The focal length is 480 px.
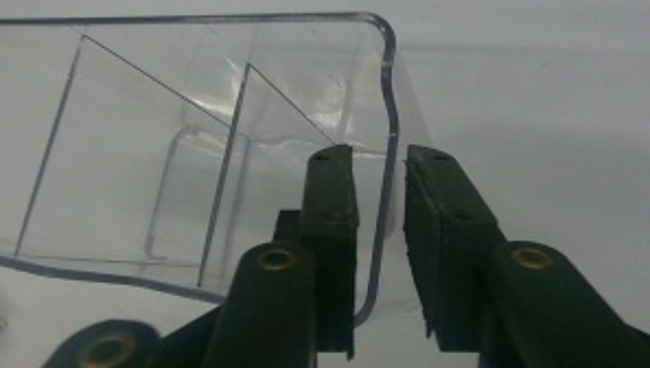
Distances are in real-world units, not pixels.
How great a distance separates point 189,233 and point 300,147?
2.45 inches

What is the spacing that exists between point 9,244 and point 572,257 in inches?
10.21

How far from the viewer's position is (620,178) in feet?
0.519

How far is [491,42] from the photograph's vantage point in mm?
181

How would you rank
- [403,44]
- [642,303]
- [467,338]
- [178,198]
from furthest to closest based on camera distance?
[178,198]
[403,44]
[642,303]
[467,338]

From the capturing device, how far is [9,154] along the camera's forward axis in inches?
10.22

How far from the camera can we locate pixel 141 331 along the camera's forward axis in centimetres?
6.1

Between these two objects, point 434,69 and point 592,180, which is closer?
point 592,180

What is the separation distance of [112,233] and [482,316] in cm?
19.5

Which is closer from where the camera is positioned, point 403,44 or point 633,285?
point 633,285

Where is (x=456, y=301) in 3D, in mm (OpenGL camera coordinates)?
(22, -19, -79)

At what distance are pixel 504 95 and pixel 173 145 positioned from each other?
14.8 cm

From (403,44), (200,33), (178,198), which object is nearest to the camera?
(200,33)

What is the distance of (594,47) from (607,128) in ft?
0.102

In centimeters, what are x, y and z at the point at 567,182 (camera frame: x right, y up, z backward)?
(8.5, 0.0, -16.3)

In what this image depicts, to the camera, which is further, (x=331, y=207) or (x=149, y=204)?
(x=149, y=204)

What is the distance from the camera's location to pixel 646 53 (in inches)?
6.37

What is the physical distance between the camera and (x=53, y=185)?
24.4cm

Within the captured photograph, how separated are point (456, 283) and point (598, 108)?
4.83 inches

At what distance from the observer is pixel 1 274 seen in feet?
0.799

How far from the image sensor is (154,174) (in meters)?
0.225

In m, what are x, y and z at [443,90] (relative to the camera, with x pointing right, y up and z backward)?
(0.047, 0.037, -0.184)

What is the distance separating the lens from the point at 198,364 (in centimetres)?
6.5
